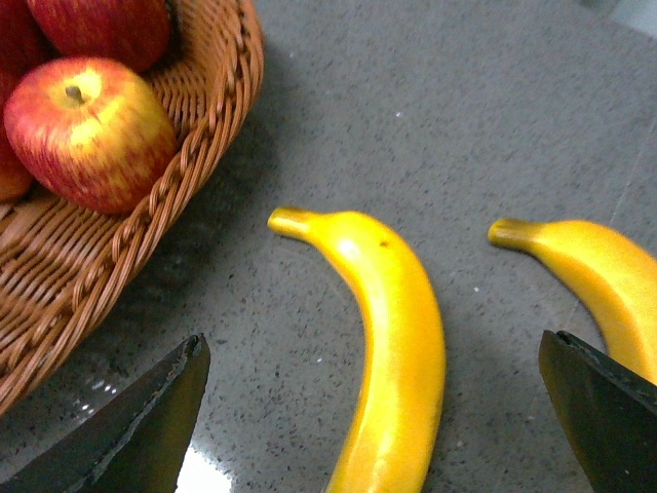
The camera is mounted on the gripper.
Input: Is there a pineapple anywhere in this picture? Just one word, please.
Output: No
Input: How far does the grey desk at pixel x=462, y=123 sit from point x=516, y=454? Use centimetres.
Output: Approximately 20.9cm.
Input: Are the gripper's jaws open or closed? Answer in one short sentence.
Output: The gripper is open.
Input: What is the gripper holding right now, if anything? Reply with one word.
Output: Nothing
